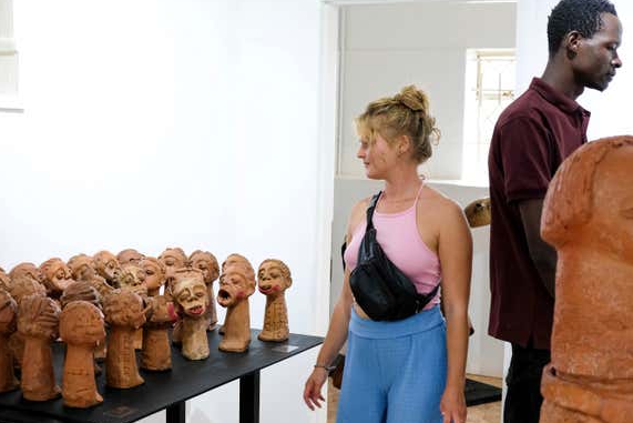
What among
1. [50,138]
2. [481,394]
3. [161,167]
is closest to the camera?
[50,138]

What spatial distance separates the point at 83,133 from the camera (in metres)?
3.37

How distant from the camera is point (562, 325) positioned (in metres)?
1.45

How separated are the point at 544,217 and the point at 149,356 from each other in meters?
1.51

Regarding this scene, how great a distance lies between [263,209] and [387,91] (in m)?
2.74

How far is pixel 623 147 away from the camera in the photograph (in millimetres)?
1420

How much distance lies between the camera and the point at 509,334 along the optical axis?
7.52ft

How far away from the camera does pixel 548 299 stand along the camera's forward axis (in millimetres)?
2252

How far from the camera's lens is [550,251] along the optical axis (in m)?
2.11

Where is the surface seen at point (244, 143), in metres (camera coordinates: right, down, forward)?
(-0.35, -0.33, 4.44)

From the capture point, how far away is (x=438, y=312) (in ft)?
8.14

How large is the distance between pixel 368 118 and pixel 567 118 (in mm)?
521

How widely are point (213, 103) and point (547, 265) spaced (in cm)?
246

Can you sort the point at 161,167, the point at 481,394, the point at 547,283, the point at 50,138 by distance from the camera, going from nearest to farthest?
the point at 547,283 < the point at 50,138 < the point at 161,167 < the point at 481,394

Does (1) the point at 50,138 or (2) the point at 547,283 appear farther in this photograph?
(1) the point at 50,138

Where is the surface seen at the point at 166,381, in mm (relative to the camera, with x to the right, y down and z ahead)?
(-420, 476, 2546)

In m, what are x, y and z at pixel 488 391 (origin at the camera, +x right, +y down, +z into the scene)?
(1.17, 1.22, 6.15)

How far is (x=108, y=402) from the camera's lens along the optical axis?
2.32 metres

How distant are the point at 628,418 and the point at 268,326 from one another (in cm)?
178

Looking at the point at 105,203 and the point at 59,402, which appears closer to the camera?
the point at 59,402

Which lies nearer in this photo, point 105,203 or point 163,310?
point 163,310

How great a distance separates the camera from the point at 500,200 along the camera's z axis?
2319 millimetres

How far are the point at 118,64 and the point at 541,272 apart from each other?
2062mm
